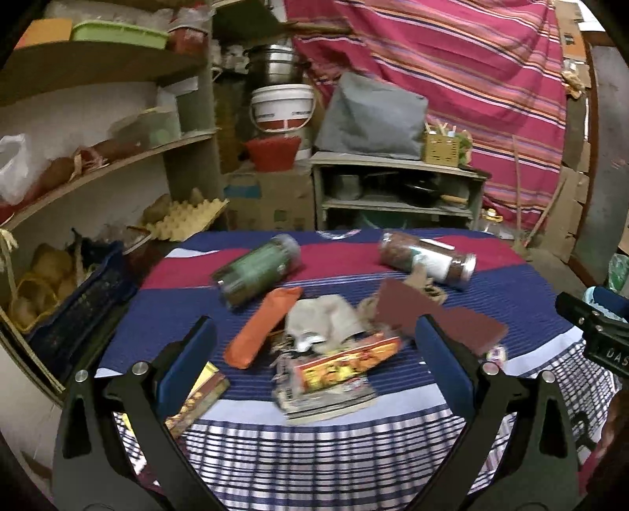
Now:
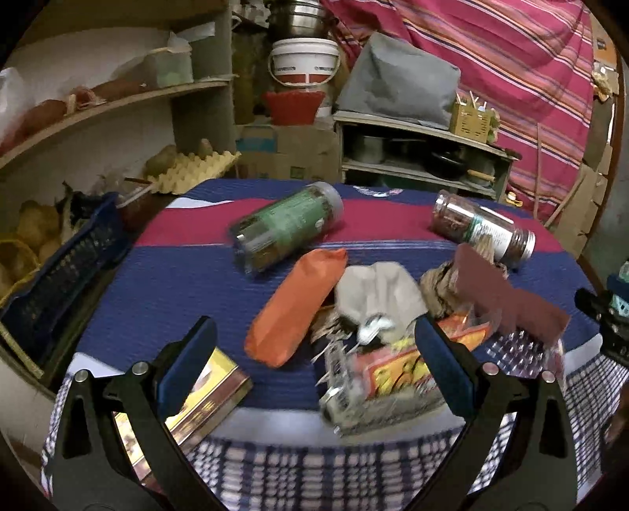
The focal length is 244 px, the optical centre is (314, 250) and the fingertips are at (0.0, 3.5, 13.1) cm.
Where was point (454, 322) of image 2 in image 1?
[374, 337]
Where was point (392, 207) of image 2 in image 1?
[347, 247]
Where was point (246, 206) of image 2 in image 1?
[228, 255]
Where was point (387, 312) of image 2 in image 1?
[318, 331]
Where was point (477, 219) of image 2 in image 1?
[416, 251]
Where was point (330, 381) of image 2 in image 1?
[279, 380]
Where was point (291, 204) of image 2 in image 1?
[257, 255]
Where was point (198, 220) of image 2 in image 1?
[190, 267]
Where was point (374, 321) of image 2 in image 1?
[308, 338]
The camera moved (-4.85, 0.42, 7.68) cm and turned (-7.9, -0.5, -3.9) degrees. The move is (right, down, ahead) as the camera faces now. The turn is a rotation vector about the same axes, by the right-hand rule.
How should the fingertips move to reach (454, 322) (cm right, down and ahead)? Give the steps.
Match in image 1: (374, 337)
Lens distortion: too large to triangulate
Estimated depth ≈ 14.7 cm
Right of the camera ≈ 10.0 cm
Down from the camera ≈ 5.1 cm
Offset = (right, down, depth) - fingertips = (10.0, 5.1, 14.7) - (0.0, 3.5, 13.1) = (10.0, 1.6, 1.6) cm
Would closing now pinch that exact spot? no
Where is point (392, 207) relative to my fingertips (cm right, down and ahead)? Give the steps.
Match in image 1: (347, 247)
Lens distortion: too large to triangulate
Estimated depth ≈ 32.9 cm
Right of the camera ≈ 11.1 cm
Down from the camera ≈ -6.1 cm
Offset = (right, down, depth) - fingertips = (11.1, -6.1, 32.9) - (0.0, 3.5, 13.1) = (11.1, -9.6, 19.8) cm
Would closing now pinch that exact spot? no
